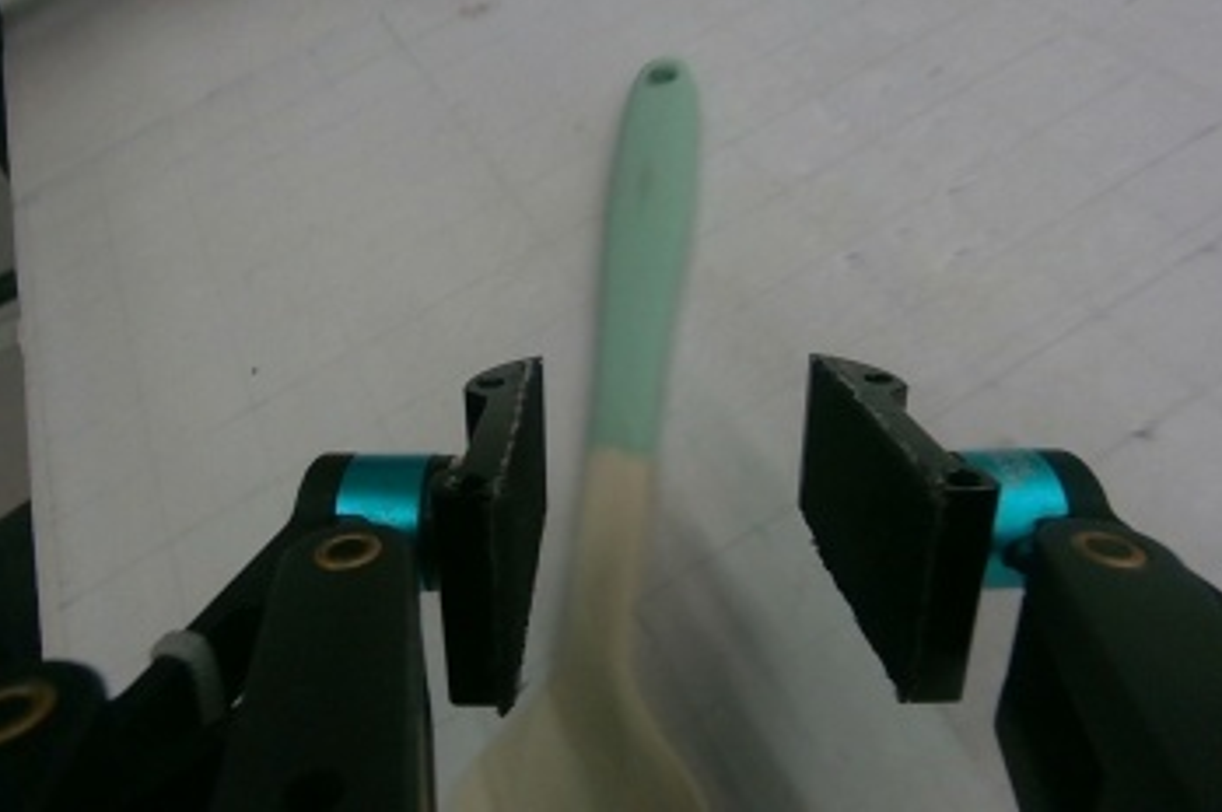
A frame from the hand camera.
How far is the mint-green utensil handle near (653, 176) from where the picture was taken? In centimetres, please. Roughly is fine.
roughly 17 centimetres
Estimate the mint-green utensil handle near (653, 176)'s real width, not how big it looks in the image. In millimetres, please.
roughly 17 millimetres
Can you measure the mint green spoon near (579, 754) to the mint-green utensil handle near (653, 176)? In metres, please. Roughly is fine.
roughly 0.12 metres
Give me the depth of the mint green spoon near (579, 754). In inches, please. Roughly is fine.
roughly 4 inches
